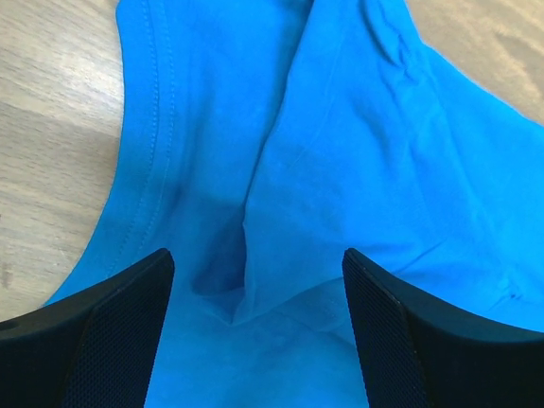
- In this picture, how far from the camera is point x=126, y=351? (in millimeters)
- Depth: 102 mm.
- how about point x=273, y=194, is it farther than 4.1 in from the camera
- yes
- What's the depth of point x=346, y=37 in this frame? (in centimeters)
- I'd estimate 18.5 cm.
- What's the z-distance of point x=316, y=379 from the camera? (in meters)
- It's 0.218 m away.
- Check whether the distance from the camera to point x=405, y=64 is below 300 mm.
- yes
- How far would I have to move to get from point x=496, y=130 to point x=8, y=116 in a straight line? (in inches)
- About 10.0 in apart.
